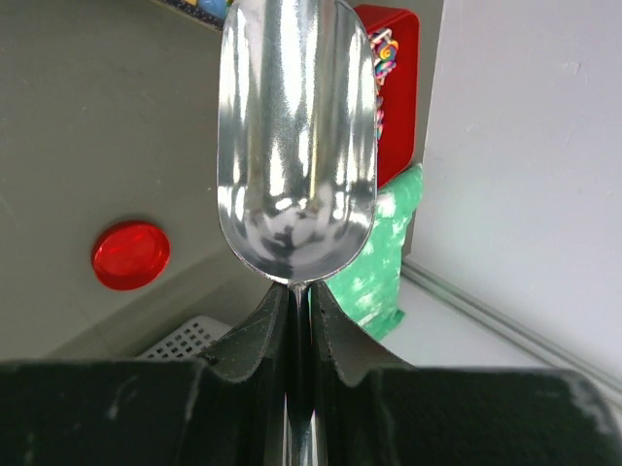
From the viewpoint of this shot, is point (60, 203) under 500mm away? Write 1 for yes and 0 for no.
1
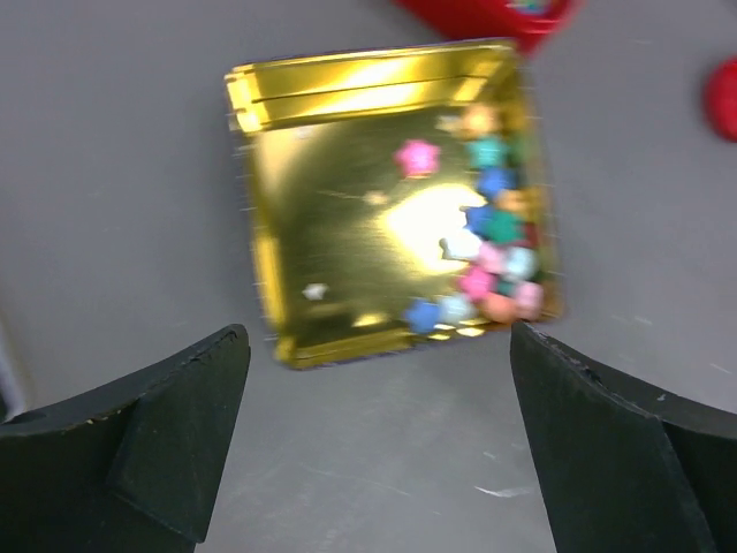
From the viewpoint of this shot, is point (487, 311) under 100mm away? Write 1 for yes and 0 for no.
0
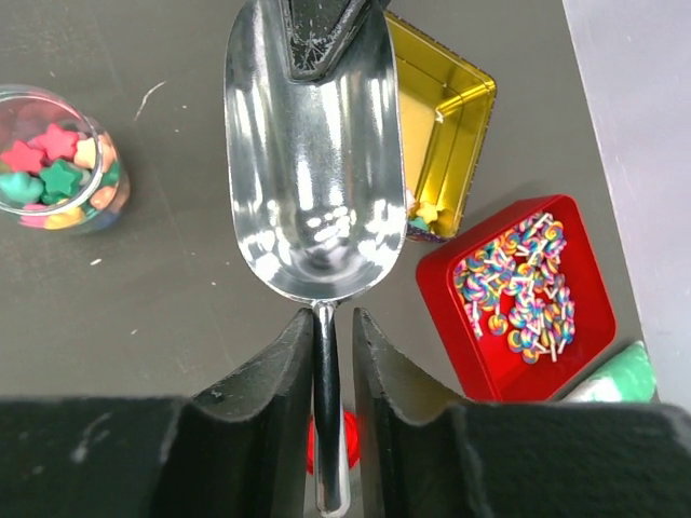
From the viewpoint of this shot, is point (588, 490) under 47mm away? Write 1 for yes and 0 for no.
1
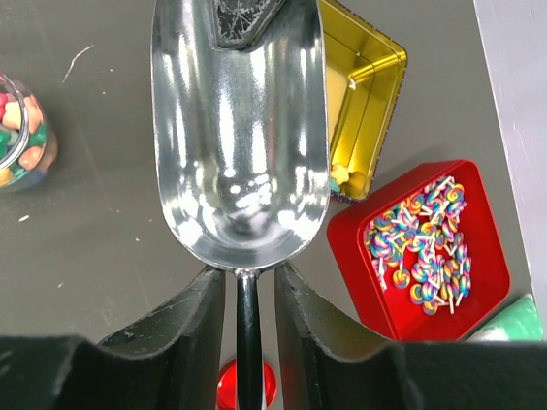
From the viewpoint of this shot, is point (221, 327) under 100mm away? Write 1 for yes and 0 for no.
0
